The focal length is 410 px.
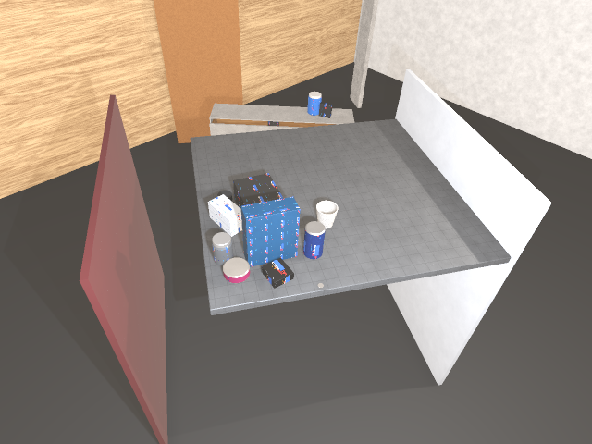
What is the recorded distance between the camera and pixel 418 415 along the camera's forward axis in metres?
1.963

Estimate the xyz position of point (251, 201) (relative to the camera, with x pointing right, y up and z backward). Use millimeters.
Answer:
(-158, 73, -1463)

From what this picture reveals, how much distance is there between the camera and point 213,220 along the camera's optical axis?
1.516 metres

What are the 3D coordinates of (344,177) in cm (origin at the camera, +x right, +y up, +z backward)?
(20.5, 18.9, -174.5)

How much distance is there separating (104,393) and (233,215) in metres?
1.225

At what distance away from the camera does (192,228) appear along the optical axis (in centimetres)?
282.0

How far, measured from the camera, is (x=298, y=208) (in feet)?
4.132

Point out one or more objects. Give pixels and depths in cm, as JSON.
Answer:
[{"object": "box", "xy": [226, 215], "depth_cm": 142.6}, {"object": "can", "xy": [236, 270], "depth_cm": 130.2}, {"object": "cup", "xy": [326, 209], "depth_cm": 152.2}]

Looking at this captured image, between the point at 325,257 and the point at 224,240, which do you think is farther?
the point at 325,257

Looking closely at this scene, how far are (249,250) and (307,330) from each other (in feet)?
3.664

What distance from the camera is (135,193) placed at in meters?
1.883

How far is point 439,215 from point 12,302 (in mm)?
2319

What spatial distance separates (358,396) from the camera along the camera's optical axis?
2019 millimetres

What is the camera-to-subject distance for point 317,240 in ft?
4.372

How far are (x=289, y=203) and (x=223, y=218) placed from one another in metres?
0.286

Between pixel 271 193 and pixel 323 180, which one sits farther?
pixel 323 180

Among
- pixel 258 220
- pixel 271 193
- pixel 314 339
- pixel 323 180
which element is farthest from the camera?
pixel 314 339

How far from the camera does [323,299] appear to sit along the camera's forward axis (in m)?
2.436
